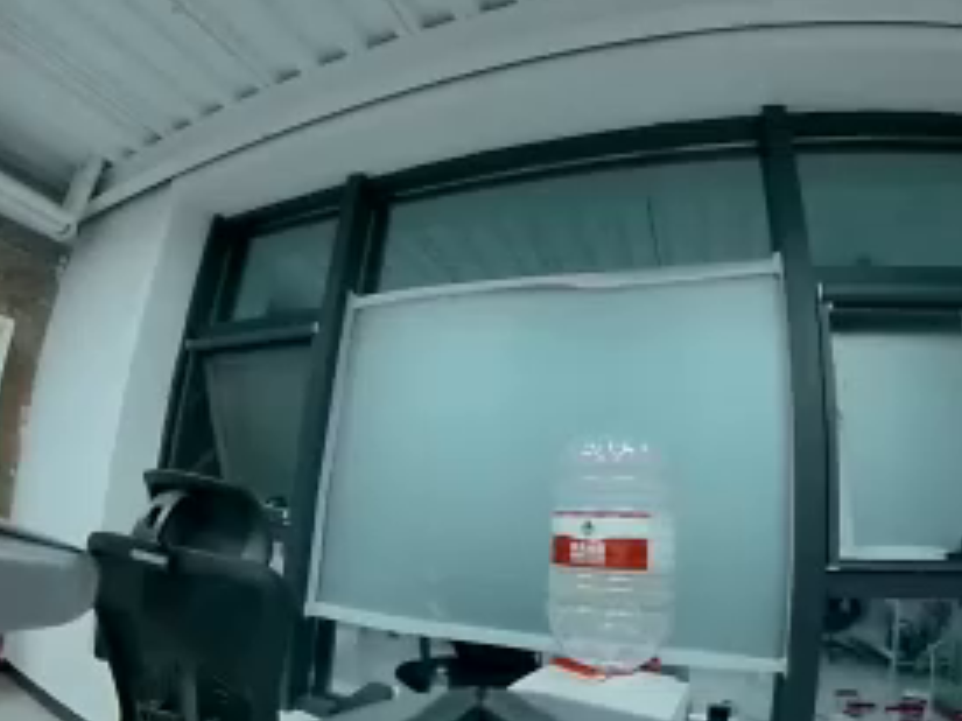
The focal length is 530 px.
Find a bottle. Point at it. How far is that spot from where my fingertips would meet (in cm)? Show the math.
Where the fingertips would meet: pixel (460, 671), depth ≈ 10.7 cm
Bottle: pixel (613, 516), depth ≈ 87.3 cm
Forward = object depth - fingertip depth = 87.3 - 10.7 = 76.6 cm
Right of the fingertips ≈ 21.0 cm
Down from the fingertips ≈ 10.4 cm
Straight-line distance = √(forward² + right² + down²) = √(76.6² + 21.0² + 10.4²) = 80.1 cm
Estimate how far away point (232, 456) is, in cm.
206.3
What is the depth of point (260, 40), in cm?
160.1
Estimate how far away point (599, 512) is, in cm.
88.2
